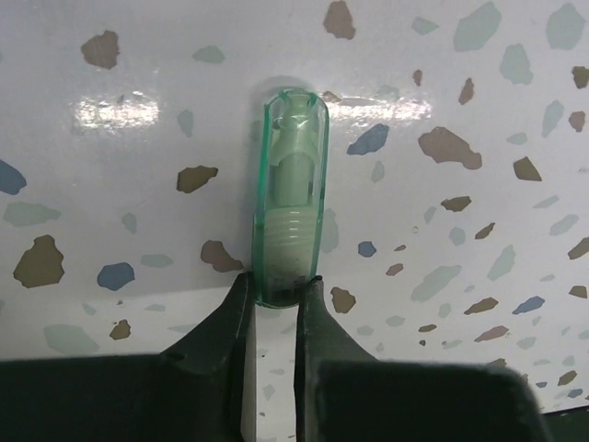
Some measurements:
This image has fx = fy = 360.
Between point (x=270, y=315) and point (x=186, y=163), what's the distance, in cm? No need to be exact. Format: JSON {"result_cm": 8}
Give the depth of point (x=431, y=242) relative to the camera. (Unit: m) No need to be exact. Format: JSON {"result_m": 0.16}
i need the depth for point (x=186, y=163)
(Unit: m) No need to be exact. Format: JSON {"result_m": 0.12}
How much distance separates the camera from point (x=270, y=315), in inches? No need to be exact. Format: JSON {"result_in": 7}
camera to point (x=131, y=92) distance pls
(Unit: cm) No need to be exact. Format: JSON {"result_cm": 10}
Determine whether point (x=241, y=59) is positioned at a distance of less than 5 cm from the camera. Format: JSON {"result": false}
